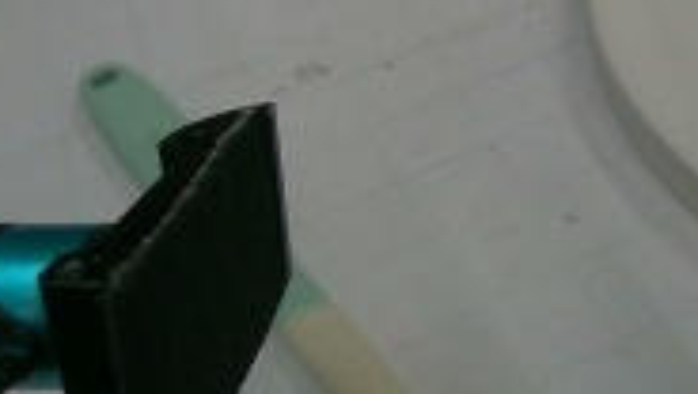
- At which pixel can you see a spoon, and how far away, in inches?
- (366, 373), 6 inches
